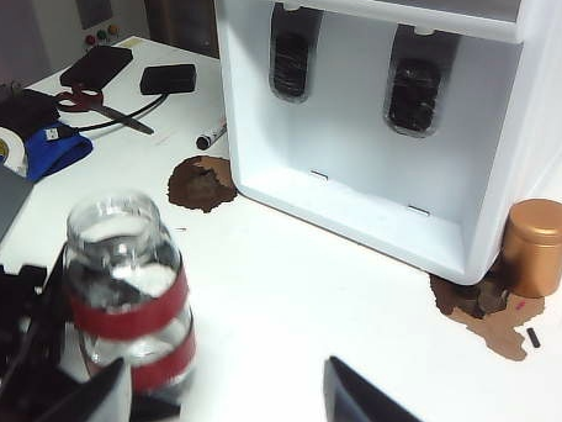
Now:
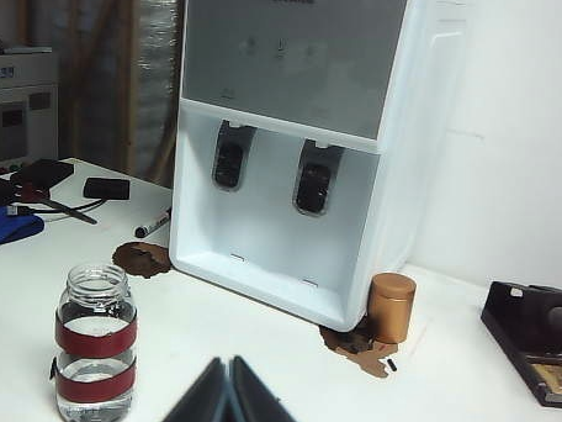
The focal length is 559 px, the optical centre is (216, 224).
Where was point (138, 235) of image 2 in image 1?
[201, 146]
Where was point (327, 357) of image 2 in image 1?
[439, 328]
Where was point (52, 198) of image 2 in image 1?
[105, 101]
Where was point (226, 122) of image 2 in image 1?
[279, 5]
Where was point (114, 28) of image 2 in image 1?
out of view
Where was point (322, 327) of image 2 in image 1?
[433, 277]
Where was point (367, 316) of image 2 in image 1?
[501, 260]
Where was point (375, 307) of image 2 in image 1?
[512, 250]
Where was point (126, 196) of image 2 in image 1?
[191, 88]
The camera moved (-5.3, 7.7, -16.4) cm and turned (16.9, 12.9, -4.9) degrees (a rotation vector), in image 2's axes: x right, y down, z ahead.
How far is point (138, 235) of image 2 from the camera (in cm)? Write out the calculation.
Same point in image 1: (201, 146)
Lens distortion: small
Without the rotation = (201, 146) rotated by (-16.9, -12.9, 4.9) degrees = (71, 306)
Parallax in y = 306 - 235 = 71 px
Pixels from centre = 306 - 224 = 82 px
Depth = (focal length × move down - pixels from centre × move ahead) / parallax = (559 × 7.7 - 82 × (-16.4)) / 71 = (4304.3 - (-1344.8)) / 71 = 5649.1 / 71 = 79.6 cm
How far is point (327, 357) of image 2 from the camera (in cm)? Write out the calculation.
Same point in image 1: (439, 328)
Lens distortion: small
Without the rotation = (439, 328) rotated by (-16.9, -12.9, 4.9) degrees = (301, 517)
Parallax in y = 517 - 357 = 160 px
Pixels from centre = 517 - 224 = 293 px
Depth = (focal length × move down - pixels from centre × move ahead) / parallax = (559 × 7.7 - 293 × (-16.4)) / 160 = (4304.3 - (-4805.2)) / 160 = 9109.5 / 160 = 56.9 cm
